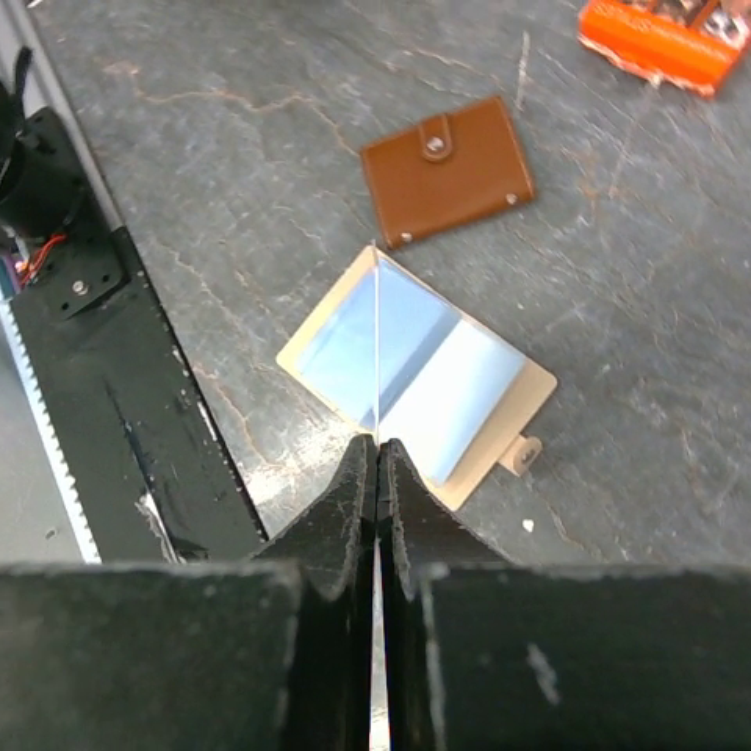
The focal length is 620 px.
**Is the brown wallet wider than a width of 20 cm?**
No.

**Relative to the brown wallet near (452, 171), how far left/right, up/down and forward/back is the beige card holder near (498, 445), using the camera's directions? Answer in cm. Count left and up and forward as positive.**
-2.4, -17.9, -3.4

